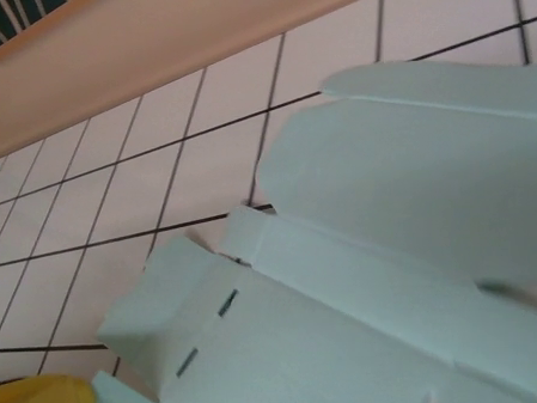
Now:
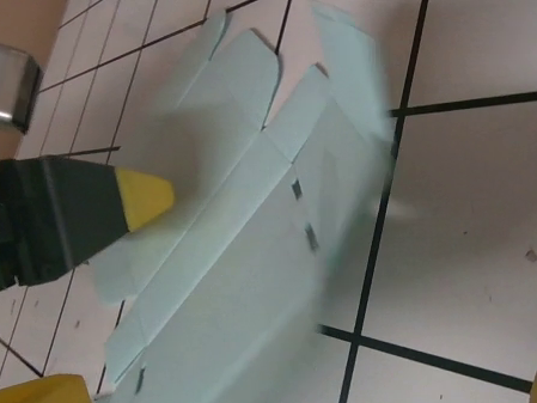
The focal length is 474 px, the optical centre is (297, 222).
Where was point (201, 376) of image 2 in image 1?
out of view
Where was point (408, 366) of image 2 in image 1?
out of view
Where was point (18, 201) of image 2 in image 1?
out of view
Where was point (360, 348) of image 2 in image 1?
out of view
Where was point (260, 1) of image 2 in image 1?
[130, 240]
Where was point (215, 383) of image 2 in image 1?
out of view
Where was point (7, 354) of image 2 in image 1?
out of view
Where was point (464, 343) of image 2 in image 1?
out of view
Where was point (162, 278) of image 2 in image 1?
out of view
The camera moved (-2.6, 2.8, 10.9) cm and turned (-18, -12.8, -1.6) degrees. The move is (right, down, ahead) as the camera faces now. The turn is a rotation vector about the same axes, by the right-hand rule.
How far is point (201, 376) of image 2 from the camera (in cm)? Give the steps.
Match in image 1: out of view, so can't triangulate
Depth ≈ 25.2 cm
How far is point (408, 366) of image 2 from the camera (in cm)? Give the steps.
Match in image 1: out of view, so can't triangulate
Depth ≈ 17.5 cm
